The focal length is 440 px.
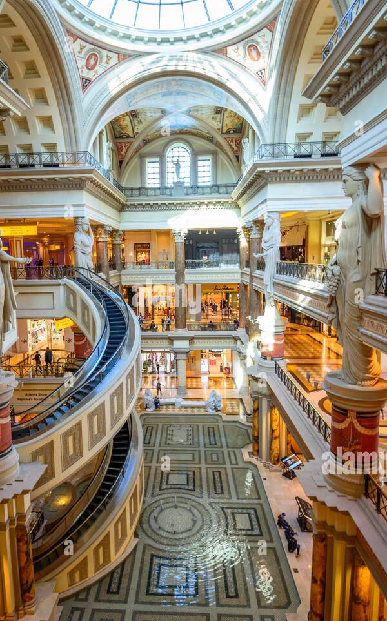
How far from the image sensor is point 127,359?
977 centimetres

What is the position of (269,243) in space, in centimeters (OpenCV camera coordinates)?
(219, -195, 1314)

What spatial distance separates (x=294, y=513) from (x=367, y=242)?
24.8 ft

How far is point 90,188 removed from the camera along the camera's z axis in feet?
48.7

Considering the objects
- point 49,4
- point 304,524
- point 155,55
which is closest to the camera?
point 304,524

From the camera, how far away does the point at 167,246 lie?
25781mm

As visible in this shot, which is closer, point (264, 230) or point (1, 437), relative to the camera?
point (1, 437)

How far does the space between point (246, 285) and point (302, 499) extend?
1162cm

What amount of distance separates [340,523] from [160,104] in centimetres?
1700

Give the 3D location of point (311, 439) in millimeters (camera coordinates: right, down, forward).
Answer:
(2282, 2505, 8645)

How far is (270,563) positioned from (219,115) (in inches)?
703

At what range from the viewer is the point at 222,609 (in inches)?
310

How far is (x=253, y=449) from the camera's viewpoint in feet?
46.6

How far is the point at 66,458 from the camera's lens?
7.89 meters

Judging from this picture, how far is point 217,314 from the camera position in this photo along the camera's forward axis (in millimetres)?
25380

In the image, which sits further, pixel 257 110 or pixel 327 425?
pixel 257 110

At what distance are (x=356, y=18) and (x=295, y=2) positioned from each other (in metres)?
7.06

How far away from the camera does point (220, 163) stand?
22.7 meters

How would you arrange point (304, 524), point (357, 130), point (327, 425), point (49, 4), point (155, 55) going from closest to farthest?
point (357, 130) < point (327, 425) < point (304, 524) < point (49, 4) < point (155, 55)

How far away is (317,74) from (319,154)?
20.1 feet

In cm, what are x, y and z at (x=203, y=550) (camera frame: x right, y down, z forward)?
(21, 521, 944)

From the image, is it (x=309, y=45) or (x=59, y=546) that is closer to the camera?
(x=59, y=546)

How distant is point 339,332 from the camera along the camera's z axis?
681 centimetres
